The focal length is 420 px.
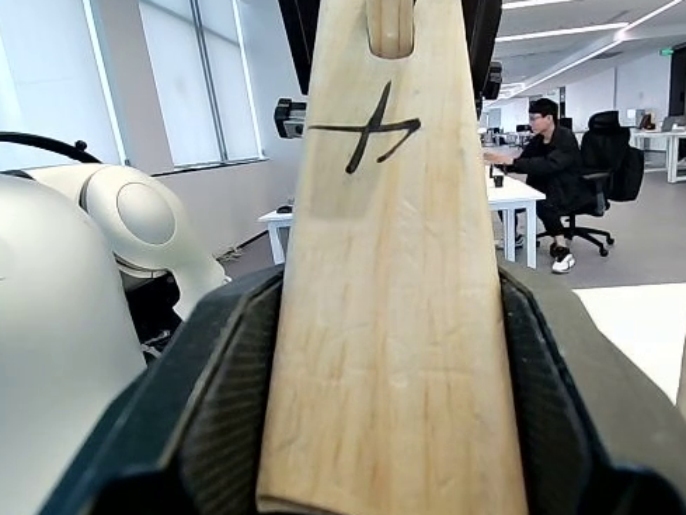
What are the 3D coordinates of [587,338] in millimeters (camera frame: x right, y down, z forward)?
(36, 12, 60)

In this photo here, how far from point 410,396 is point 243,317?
31 millimetres

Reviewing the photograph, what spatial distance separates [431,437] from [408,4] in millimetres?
91

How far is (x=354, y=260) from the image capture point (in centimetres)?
8.3

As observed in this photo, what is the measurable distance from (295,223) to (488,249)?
39 mm

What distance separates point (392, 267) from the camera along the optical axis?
0.081 meters

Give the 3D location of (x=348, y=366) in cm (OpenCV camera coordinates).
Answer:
(0.1, 1.9, 7.4)

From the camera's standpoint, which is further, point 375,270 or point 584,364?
point 375,270

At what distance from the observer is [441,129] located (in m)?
0.092

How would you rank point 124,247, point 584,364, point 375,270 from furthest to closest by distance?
point 124,247
point 375,270
point 584,364

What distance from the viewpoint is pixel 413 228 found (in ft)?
0.276

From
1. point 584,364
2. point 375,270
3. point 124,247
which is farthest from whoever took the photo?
point 124,247

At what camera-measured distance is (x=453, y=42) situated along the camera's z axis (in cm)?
10.2

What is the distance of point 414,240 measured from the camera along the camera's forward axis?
83mm

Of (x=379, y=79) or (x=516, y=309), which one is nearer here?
(x=516, y=309)

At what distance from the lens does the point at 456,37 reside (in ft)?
0.337

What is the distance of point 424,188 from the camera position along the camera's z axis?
8.7 cm

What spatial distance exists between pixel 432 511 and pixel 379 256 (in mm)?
43

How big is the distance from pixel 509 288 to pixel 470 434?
26mm

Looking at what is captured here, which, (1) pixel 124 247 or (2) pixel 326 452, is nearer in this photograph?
(2) pixel 326 452

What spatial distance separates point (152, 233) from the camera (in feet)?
0.988

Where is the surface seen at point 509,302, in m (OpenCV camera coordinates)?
(0.030, 0.008, 0.073)

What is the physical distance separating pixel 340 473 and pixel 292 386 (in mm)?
16
